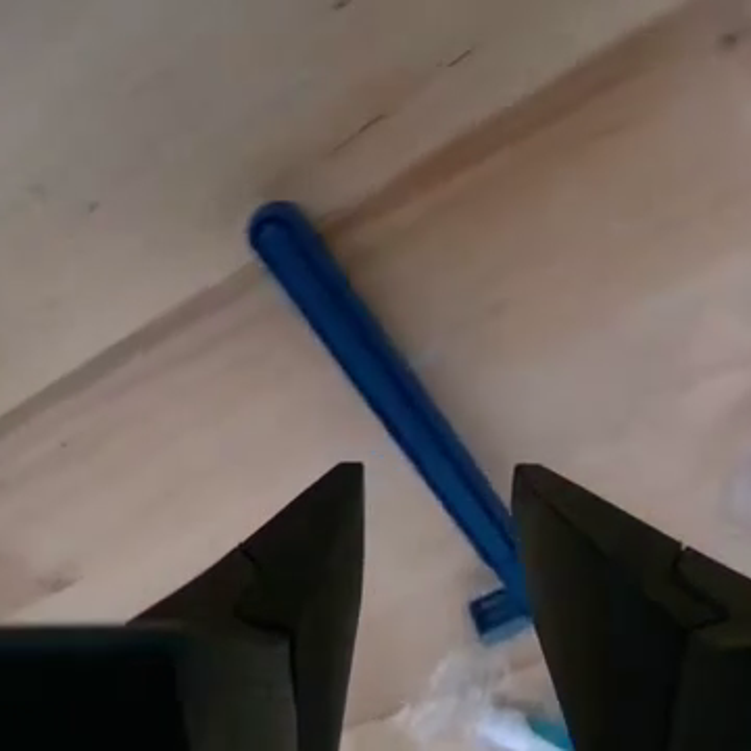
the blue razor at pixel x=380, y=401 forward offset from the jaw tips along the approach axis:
2.7 cm.
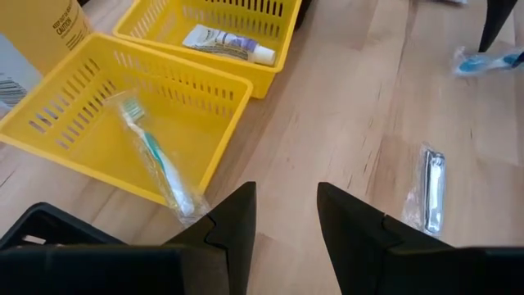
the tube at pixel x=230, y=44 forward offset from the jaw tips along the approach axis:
20.5 cm.
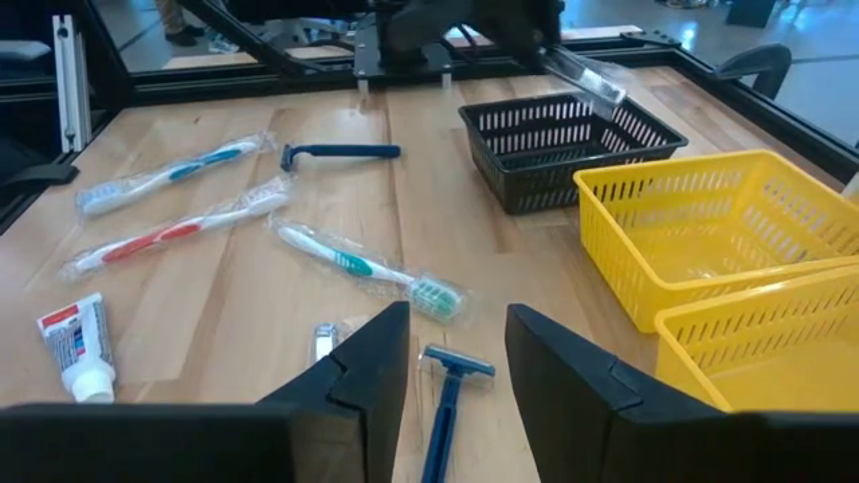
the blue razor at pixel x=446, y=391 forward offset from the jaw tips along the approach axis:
10.1 cm.
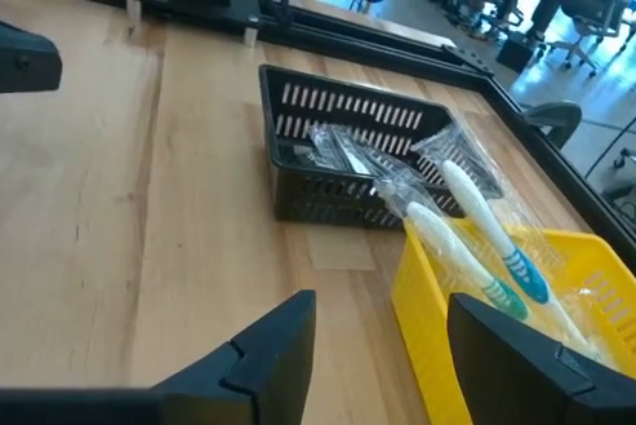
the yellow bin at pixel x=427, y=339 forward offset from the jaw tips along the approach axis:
7.4 cm.
